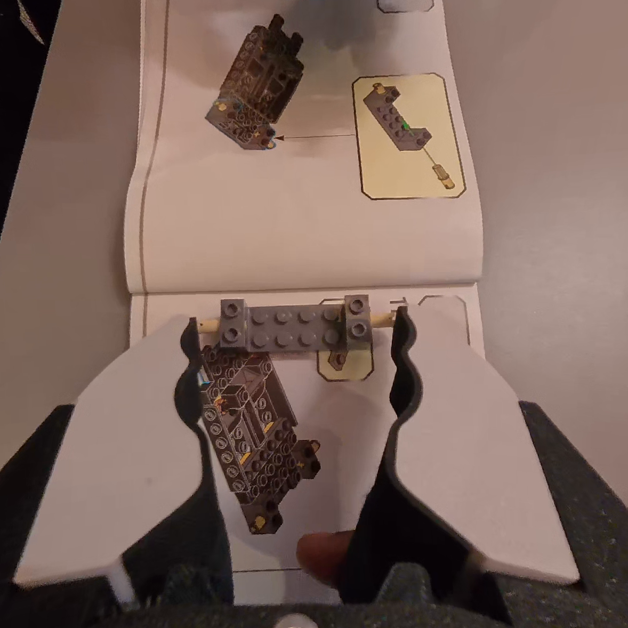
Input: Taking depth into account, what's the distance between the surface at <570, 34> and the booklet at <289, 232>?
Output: About 15.0 cm
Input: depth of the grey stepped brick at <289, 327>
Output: About 14.8 cm
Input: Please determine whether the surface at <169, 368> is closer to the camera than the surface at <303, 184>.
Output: Yes
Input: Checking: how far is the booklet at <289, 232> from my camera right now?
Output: About 16.4 cm
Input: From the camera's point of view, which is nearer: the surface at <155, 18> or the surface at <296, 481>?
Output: The surface at <296, 481>
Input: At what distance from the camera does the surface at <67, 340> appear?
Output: About 15.4 cm
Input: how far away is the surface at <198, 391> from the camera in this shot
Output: About 10.1 cm
